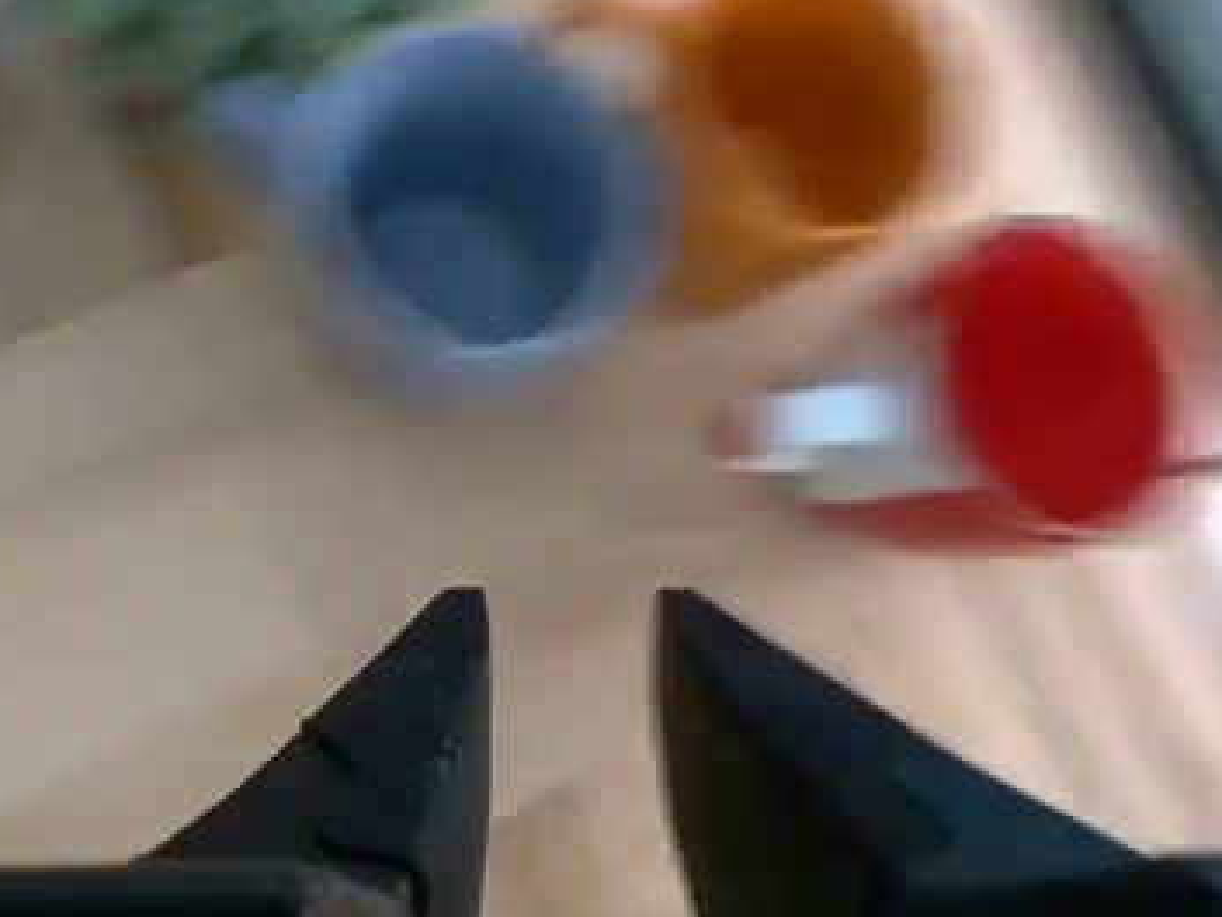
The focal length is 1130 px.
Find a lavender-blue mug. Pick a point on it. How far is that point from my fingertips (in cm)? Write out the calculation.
Where the fingertips would meet: pixel (595, 639), depth: about 10.9 cm
Lavender-blue mug: pixel (466, 182), depth: about 35.2 cm
Ahead = object depth - fingertip depth = 35.2 - 10.9 = 24.3 cm
Right of the fingertips: about -1.6 cm
Down from the fingertips: about -10.1 cm
Total distance = sqrt(ahead^2 + right^2 + down^2) = sqrt(24.3^2 + (-1.6)^2 + (-10.1)^2) = 26.4 cm
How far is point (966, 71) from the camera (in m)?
0.48
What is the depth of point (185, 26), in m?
0.31
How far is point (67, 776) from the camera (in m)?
0.33
